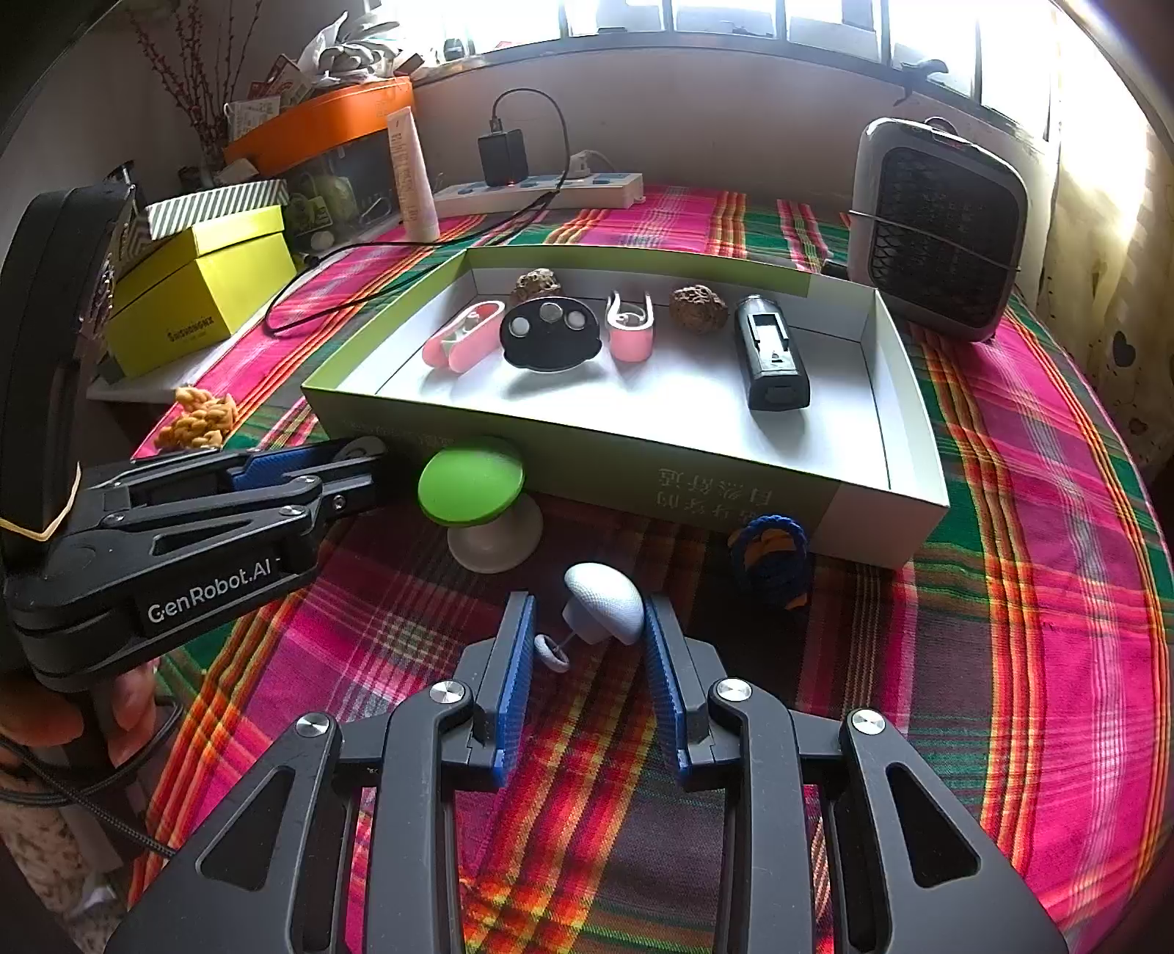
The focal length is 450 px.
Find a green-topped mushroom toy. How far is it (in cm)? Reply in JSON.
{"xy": [470, 488], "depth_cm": 12.6}
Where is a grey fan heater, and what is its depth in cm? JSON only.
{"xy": [915, 200], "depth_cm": 16.4}
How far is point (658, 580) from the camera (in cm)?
13.5
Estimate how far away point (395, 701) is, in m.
0.116
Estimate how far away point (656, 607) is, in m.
0.108
